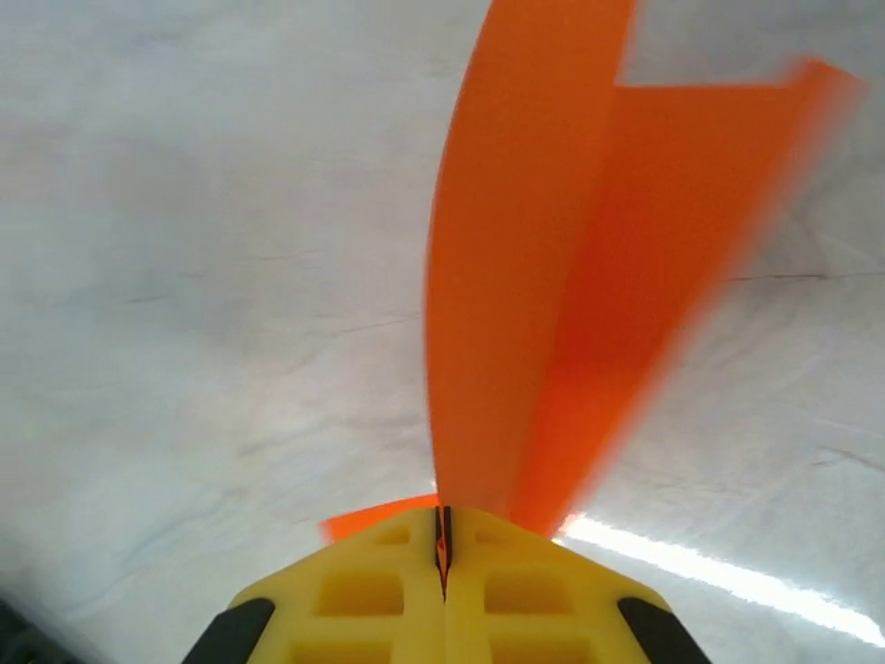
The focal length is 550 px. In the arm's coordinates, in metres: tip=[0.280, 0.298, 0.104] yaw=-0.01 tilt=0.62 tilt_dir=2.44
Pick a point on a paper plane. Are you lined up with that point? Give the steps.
Paper plane: at (526, 277)
Where the gripper would land if it went straight down: (578, 425)
Gap right in the image ≈ -0.016 m
Gap up in the image ≈ 0.046 m
Image right, in the arm's axes = (cos(yaw), sin(yaw)) = (cos(-0.01), sin(-0.01)) = (1.000, -0.010)
Image up, in the arm's axes = (-sin(yaw), cos(yaw)) = (0.010, 1.000)
Move = gap right × image right + gap up × image up = -0.016 × (1.000, -0.010) + 0.046 × (0.010, 1.000) = (-0.016, 0.046) m
New position = tip + move = (0.280, 0.298) + (-0.016, 0.046) = (0.264, 0.344) m
Distance to move = √((-0.016)² + 0.046²) = 0.049 m
Lined up (within 0.02 m)? 0.049 ≥ 0.02, so no
